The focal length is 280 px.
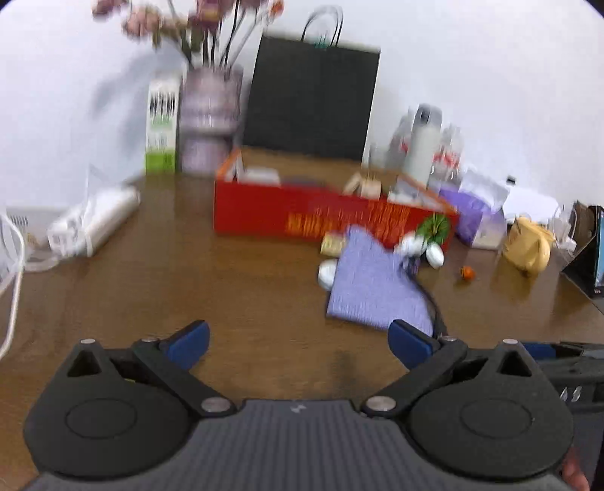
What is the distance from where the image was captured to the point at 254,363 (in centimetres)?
17.8

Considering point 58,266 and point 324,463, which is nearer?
point 324,463

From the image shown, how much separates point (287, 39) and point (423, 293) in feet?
1.701

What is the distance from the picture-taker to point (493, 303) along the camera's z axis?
0.282 m

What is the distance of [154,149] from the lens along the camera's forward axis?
0.525m

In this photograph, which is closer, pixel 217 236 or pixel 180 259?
pixel 180 259

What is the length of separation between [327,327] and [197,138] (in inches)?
18.82

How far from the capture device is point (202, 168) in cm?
54.8

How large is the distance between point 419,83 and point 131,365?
2.510 feet

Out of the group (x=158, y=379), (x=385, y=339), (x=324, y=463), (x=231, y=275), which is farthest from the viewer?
(x=231, y=275)

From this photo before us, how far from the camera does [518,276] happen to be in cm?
36.1

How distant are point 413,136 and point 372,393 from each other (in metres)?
0.544

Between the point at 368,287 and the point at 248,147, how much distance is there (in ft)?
1.344

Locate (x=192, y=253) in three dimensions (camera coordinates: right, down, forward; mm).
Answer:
(-114, 1, 284)

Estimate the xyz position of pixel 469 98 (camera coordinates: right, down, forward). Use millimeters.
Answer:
(464, -422, 585)

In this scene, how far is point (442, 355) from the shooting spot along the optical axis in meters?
0.081

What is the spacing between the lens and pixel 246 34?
1.614ft

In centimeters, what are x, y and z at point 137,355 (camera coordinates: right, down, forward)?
(-5.3, 3.4, 7.8)

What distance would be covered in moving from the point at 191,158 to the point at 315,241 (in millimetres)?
367

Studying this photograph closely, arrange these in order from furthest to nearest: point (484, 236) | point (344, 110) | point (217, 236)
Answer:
point (344, 110), point (484, 236), point (217, 236)

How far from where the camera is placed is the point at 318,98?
19.66 inches

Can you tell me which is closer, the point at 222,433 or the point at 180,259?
the point at 222,433

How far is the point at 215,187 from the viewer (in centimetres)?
29.6
